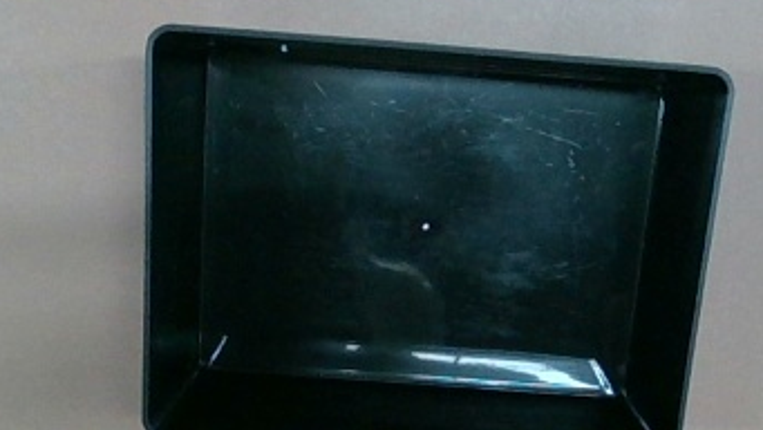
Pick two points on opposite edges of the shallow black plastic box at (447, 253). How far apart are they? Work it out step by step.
True span ≈ 32.6 cm
Edge pixels: (149, 230), (700, 274)
Apparent span = √((700 − 149)² + (274 − 230)²) = 553 px
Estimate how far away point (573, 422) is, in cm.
56.9
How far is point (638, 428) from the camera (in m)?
0.56
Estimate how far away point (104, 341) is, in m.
0.60
